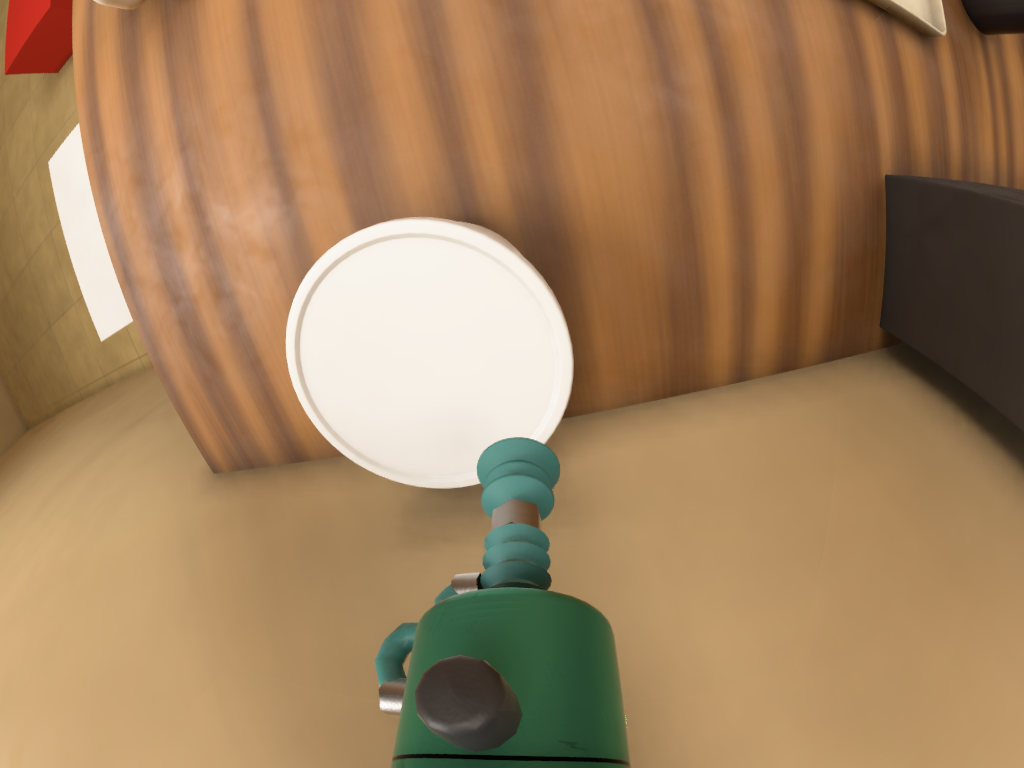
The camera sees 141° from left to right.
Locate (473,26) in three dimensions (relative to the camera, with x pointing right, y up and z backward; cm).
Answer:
(-2.1, 19.4, -16.6)

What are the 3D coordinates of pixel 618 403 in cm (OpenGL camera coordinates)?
(7.2, -1.3, -27.4)

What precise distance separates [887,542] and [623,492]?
0.457 ft

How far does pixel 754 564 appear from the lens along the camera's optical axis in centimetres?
14.5

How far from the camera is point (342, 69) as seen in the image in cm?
17.6

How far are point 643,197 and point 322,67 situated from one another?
0.666ft

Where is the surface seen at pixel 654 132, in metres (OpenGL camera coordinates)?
(0.079, 0.139, -0.192)

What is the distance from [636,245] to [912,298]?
0.213m

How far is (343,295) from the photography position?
0.500 feet

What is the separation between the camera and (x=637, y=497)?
20.1cm

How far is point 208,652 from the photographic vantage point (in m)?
0.150

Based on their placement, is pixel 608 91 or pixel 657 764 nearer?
pixel 657 764

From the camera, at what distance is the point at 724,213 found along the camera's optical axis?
0.211 metres

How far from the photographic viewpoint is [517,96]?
0.612 ft

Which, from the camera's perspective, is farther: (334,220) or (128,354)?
(128,354)

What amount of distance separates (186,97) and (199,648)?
34.5 centimetres

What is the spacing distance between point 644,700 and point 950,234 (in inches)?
11.86

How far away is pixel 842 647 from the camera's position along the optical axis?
3.81 inches

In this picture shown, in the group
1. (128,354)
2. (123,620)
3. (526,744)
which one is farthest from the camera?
(128,354)

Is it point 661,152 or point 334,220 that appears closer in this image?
point 661,152

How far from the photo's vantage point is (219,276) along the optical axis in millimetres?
235

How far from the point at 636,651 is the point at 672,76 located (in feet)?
0.913

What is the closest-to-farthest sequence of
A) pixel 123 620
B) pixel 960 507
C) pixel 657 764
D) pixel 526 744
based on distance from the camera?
1. pixel 526 744
2. pixel 657 764
3. pixel 960 507
4. pixel 123 620
